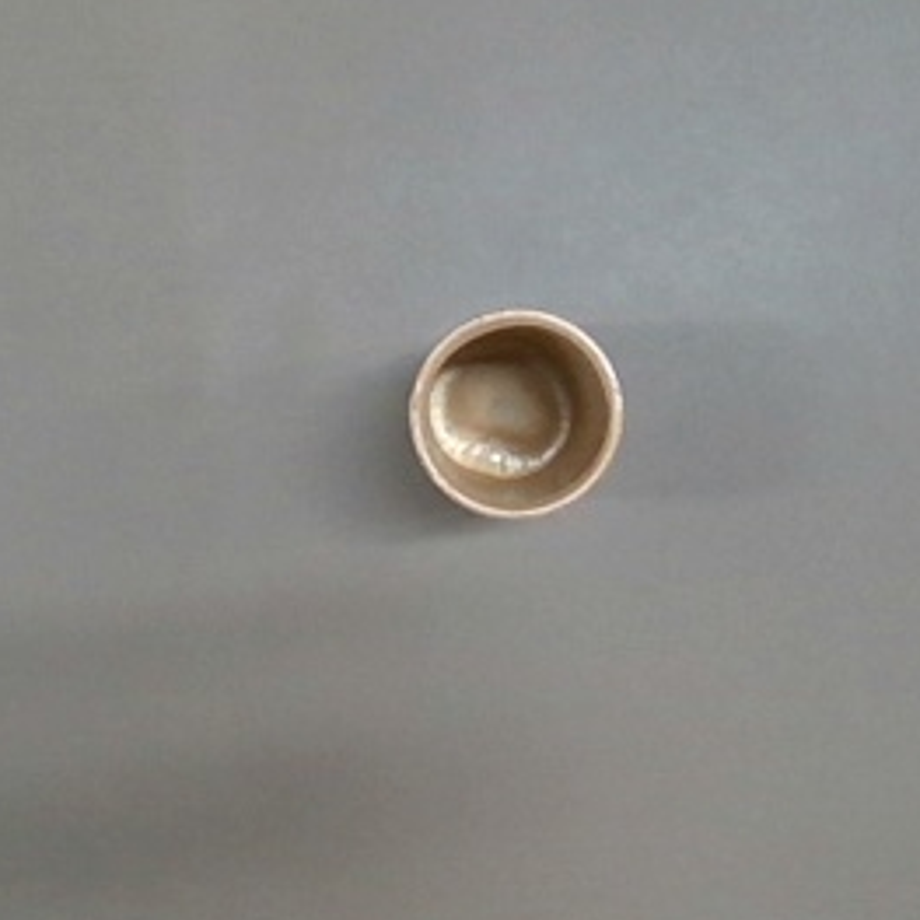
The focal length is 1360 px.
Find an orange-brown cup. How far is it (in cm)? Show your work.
Position in the image: (515, 397)
Opposite edges: (515, 309), (515, 515)
Span in the image = 515 - 309 = 206 px
Real span ≈ 8.7 cm
Depth = focal length · real span / span in the image = 1360 · 8.7 / 206 = 57.4 cm
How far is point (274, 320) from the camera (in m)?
0.632
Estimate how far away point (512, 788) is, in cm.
66.0
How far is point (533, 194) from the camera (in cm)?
62.6
